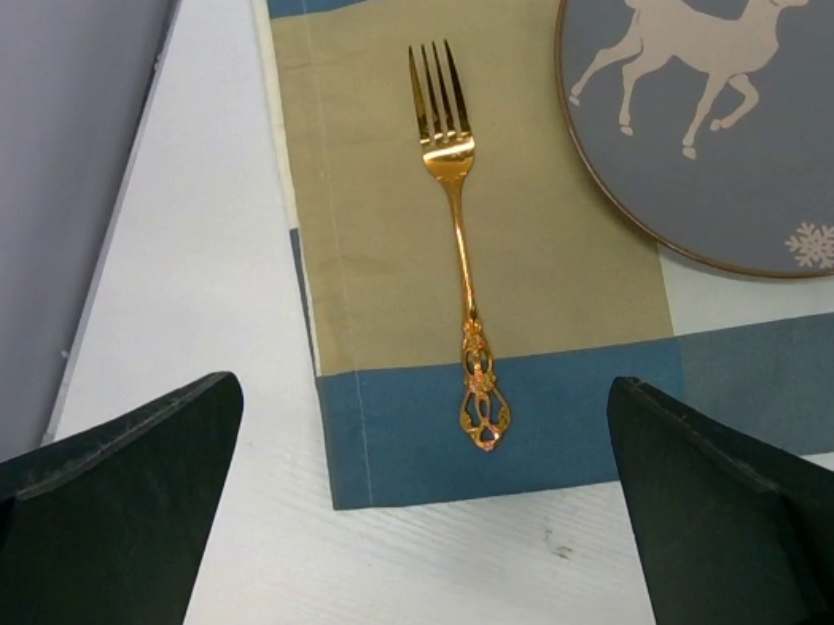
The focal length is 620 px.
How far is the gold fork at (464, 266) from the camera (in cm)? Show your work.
Real size ≈ 20.9 cm
Endpoints: (433, 43), (491, 449)
Size in pixels = √((491 − 433)² + (449 − 43)²) = 410 px
Distance = focal length × real size / size in pixels = 620 × 20.9 / 410 = 31.6 cm
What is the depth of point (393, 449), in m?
0.319
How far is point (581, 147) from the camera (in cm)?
29.4
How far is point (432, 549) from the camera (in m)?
0.319
